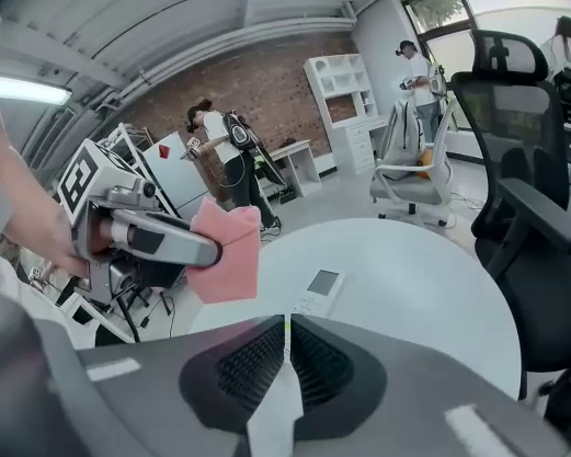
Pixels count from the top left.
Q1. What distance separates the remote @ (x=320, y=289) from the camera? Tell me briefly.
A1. Close to 23.3 centimeters.

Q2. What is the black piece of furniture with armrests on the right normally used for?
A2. It is normally used for sitting on, such as when working at a desk.

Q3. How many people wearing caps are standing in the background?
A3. Two people.

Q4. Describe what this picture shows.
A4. A hand-held gripper holds a pink cloth beside a round white table with a small white device on it, in a room with office chairs, a brick wall and people standing in the background.

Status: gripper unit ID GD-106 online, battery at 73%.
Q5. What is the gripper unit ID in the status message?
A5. The gripper unit ID is GD-106.

